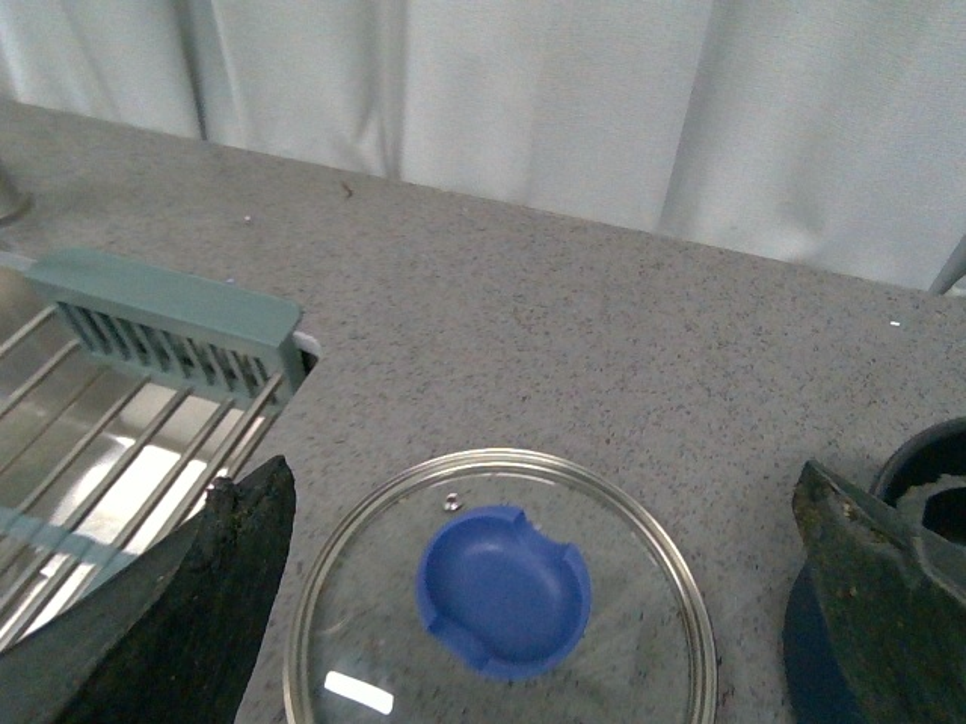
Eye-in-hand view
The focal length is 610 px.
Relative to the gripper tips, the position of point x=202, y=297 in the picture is higher.
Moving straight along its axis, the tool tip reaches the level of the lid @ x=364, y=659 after 7 centimeters.
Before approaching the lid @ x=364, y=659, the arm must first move 6 centimeters left and 15 centimeters down.
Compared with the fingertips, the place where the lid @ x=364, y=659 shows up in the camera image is lower.
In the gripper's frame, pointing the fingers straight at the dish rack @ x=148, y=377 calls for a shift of 25 centimeters left and 15 centimeters down.
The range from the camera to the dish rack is 42 centimeters.
